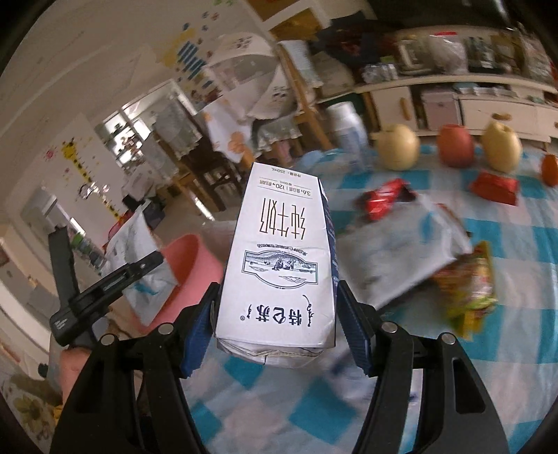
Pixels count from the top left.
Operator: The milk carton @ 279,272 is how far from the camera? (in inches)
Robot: 4.1 inches
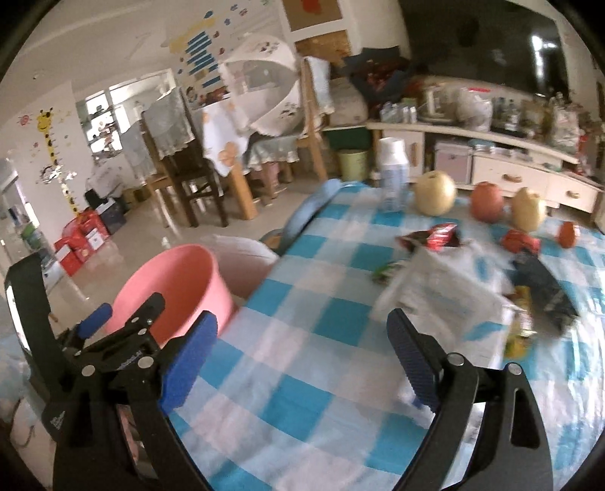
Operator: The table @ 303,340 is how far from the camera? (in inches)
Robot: 9.7 inches
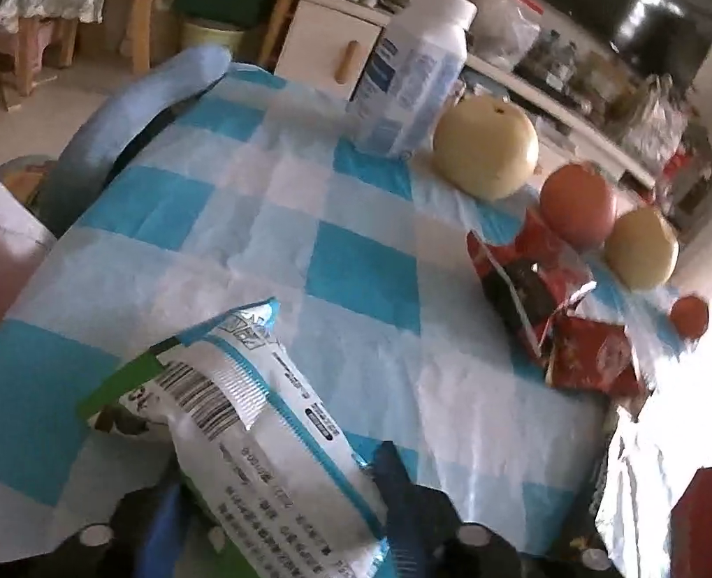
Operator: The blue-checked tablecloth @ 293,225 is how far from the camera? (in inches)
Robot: 8.2 inches
